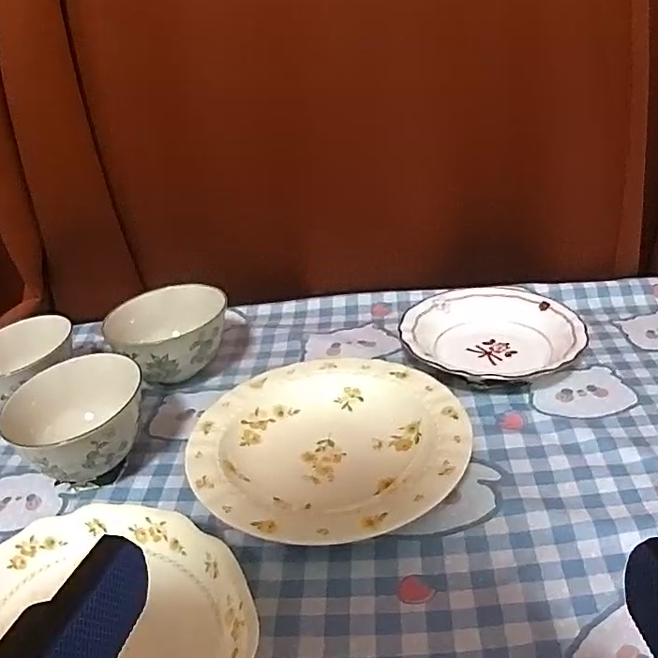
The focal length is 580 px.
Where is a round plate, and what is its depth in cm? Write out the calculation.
Position in the image: (313, 452)
Endpoints: (185, 456), (471, 448)
Size in pixels = sqrt((471 - 185)**2 + (456 - 448)**2) = 286 px
Actual size ~ 20.1 cm
Distance = focal length * actual size / size in pixels = 580 * 20.1 / 286 = 40.8 cm
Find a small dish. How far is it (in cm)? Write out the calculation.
Position in the image: (470, 333)
Endpoints: (401, 339), (587, 331)
Size in pixels = sqrt((587 - 401)**2 + (339 - 331)**2) = 186 px
Actual size ~ 17.5 cm
Distance = focal length * actual size / size in pixels = 580 * 17.5 / 186 = 54.6 cm
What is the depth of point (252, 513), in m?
0.347
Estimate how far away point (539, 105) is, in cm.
54.4
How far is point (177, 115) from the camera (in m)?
0.535
